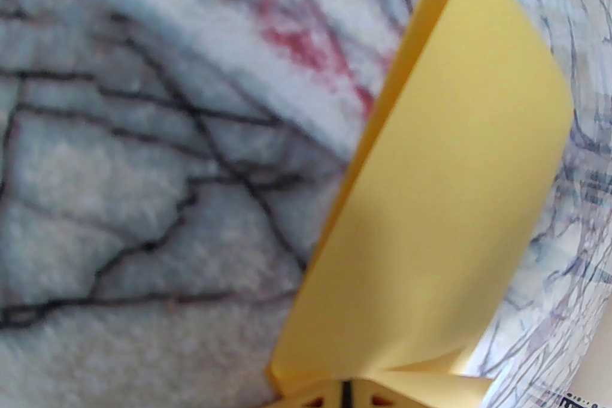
1. What is the two-direction offset between the gripper axis and the yellow paper at column 443, row 157? Report lengths in m. Roughly is fine. Return JSON. Positive means right and up.
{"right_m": 0.03, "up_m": 0.05}
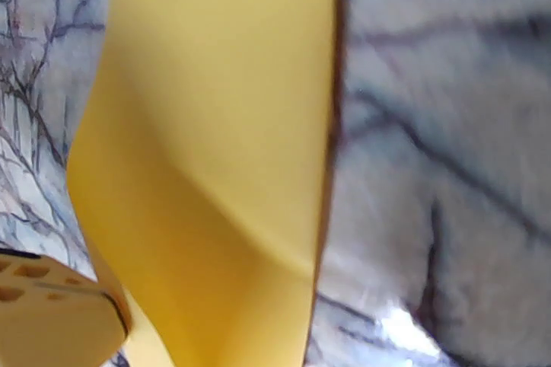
2. What is the two-direction offset between the gripper axis and the paper at column 227, row 97? Report lengths in m. Roughly is fine. Return JSON. Count right and up as positive.
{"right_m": 0.00, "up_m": 0.03}
